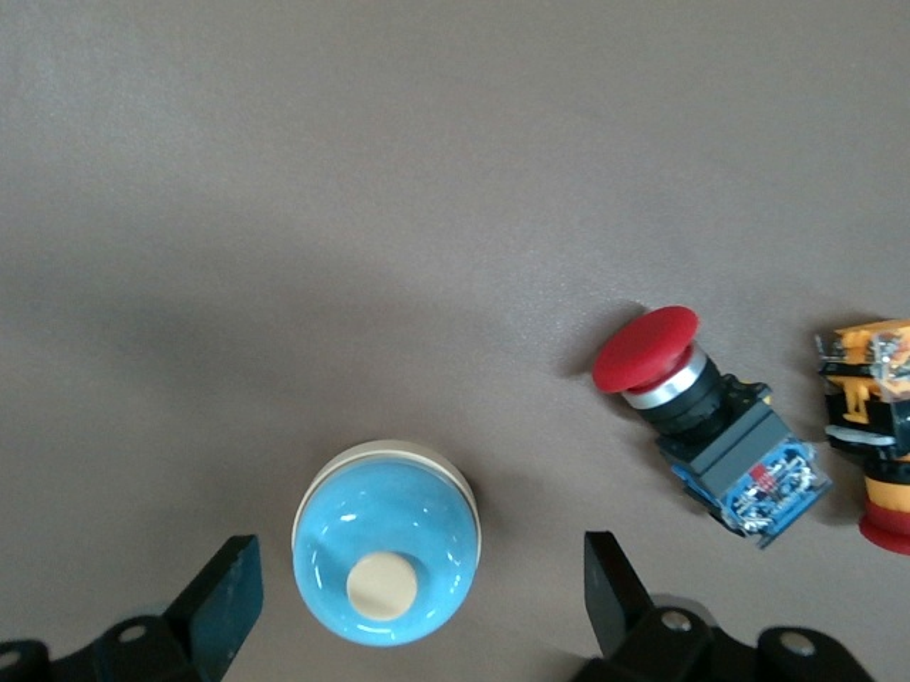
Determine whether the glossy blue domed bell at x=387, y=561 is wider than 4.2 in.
no
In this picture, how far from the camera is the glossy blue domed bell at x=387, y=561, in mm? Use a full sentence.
The glossy blue domed bell at x=387, y=561 lies at roughly 156 mm from the camera.
